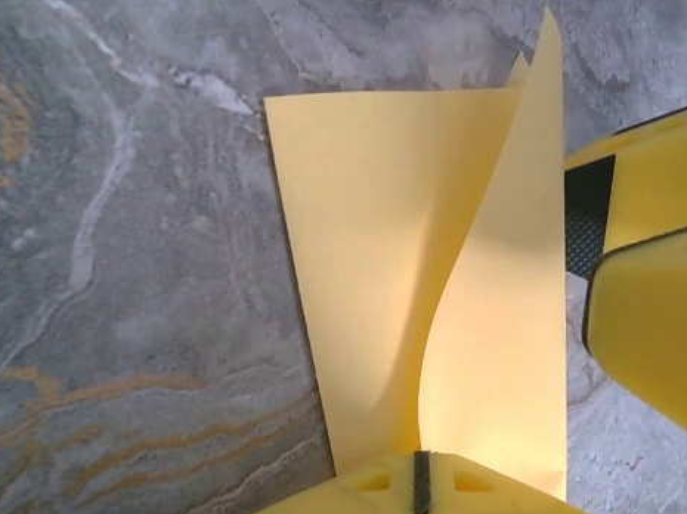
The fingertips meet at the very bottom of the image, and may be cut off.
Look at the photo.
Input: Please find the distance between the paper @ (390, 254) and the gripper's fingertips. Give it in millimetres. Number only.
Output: 38
